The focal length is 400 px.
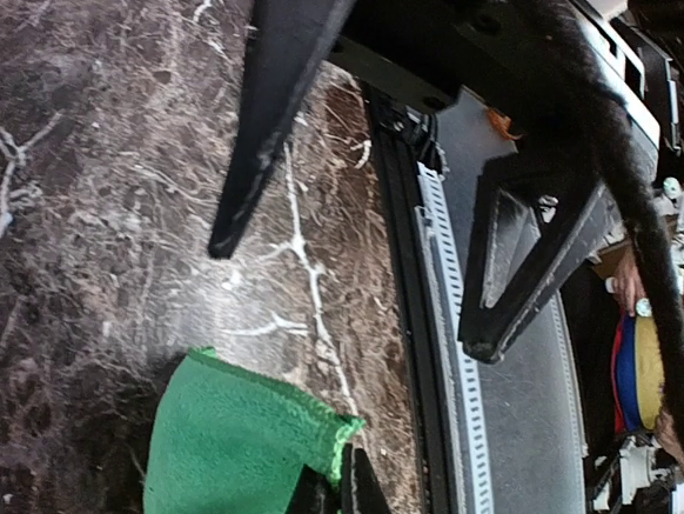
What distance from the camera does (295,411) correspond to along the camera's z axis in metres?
0.097

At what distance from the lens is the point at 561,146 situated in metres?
0.112

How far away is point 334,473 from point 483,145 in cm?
72.8

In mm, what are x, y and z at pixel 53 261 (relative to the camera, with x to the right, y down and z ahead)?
(-164, 3, 189)

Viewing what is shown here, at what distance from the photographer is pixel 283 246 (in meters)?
0.311

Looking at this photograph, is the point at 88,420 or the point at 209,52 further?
the point at 209,52

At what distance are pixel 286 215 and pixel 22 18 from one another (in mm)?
277

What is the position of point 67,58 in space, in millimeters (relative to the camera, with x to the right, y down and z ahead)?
(-202, -147, 224)

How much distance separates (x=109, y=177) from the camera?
229mm

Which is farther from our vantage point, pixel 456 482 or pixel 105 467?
pixel 456 482

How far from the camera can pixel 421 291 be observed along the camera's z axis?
41.5 cm

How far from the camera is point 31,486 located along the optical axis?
0.140 metres

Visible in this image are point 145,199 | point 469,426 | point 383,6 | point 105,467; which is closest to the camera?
point 383,6

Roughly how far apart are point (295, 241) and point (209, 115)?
12.5 cm

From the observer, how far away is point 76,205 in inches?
8.21

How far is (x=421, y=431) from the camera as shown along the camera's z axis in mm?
347

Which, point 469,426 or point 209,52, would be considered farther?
point 469,426

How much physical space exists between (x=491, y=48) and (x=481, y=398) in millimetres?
415

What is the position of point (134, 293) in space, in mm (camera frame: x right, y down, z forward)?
(-124, 22, 220)

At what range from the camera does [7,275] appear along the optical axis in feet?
0.550

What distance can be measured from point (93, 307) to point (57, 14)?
239 mm

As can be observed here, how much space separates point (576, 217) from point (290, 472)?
102 millimetres

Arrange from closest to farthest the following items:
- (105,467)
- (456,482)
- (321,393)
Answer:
1. (105,467)
2. (321,393)
3. (456,482)
